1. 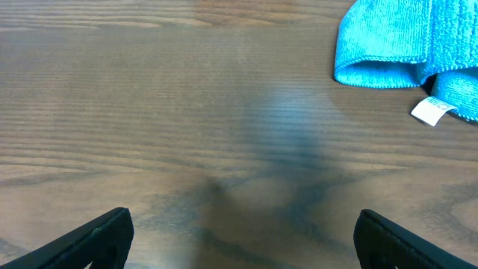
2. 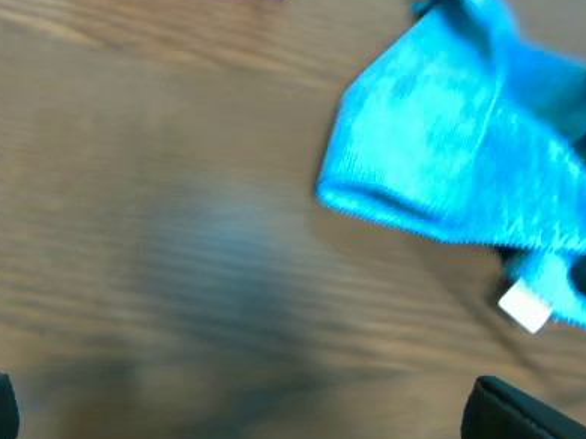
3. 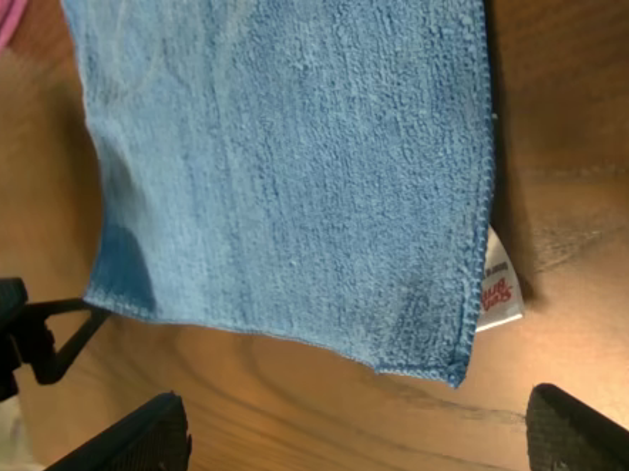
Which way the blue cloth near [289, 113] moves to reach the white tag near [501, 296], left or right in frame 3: right.
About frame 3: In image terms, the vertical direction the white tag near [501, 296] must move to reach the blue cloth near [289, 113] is up.
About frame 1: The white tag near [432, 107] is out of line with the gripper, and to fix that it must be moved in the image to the left.
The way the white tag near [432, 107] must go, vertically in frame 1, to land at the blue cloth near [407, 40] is up.
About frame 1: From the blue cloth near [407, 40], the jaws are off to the left as seen in the photo.
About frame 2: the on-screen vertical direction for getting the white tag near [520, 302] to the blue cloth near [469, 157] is up
